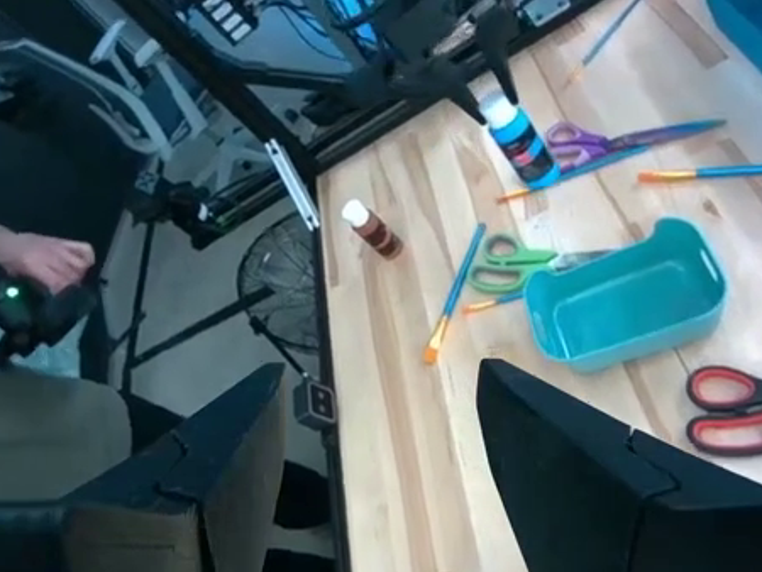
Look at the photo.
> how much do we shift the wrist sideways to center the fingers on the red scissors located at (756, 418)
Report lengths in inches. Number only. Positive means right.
12
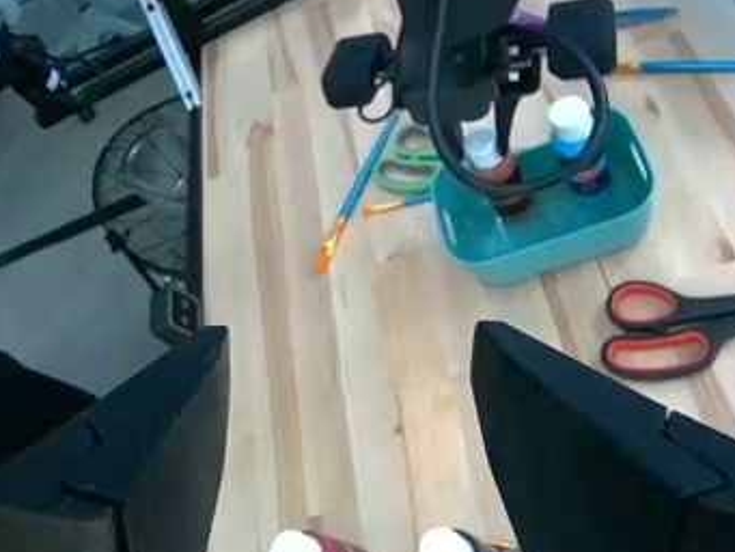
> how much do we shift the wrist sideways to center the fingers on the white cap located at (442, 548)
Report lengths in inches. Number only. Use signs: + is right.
3
